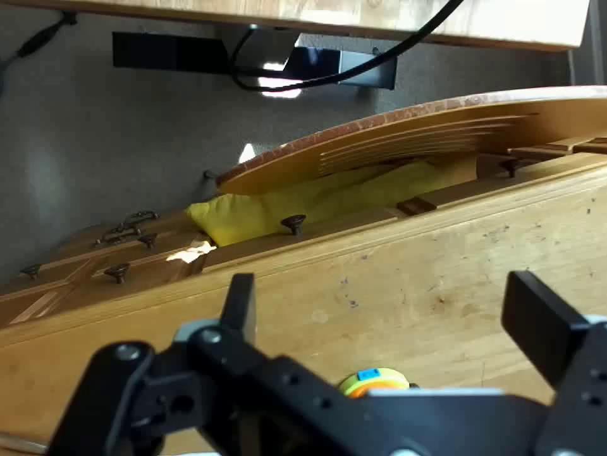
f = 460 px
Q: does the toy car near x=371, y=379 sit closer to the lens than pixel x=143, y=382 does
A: no
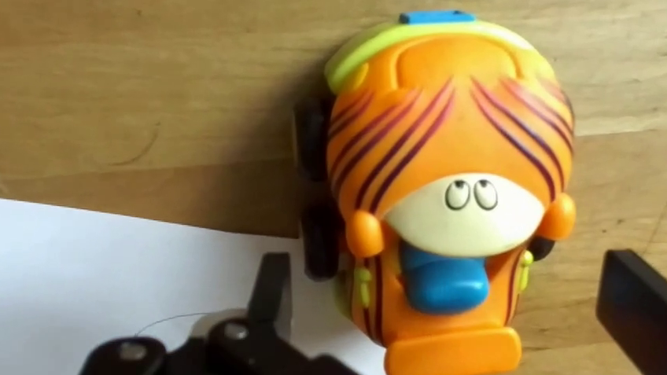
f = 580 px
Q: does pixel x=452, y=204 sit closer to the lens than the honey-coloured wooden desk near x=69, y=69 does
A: yes
